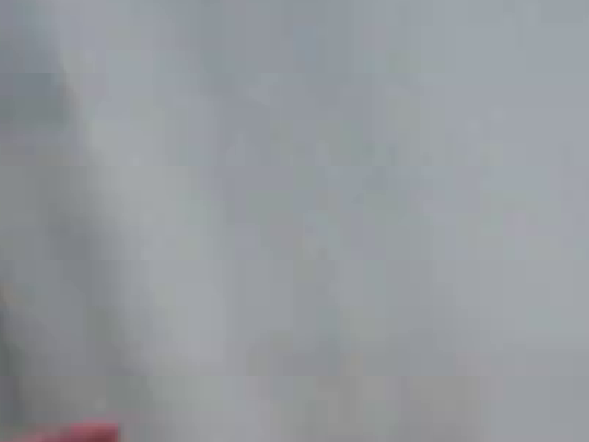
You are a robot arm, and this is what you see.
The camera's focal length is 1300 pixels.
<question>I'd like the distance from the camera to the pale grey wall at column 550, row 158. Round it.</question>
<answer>Approx. 74 cm</answer>
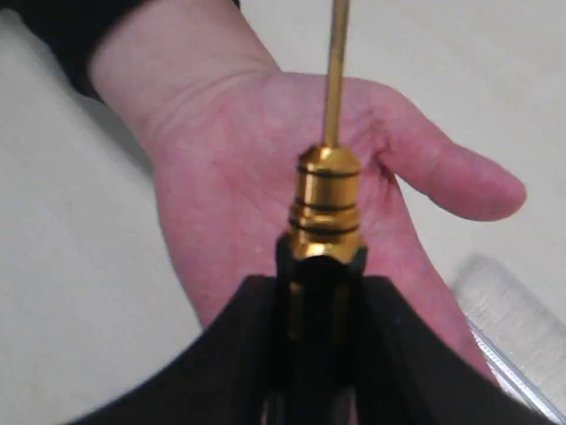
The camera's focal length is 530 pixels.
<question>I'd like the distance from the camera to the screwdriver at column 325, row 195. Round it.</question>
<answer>Approx. 10 cm</answer>
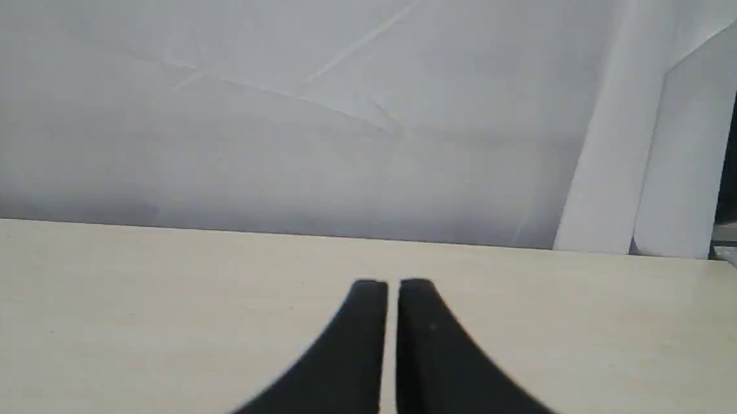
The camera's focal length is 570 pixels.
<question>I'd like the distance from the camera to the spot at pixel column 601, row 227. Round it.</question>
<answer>Approx. 77 cm</answer>
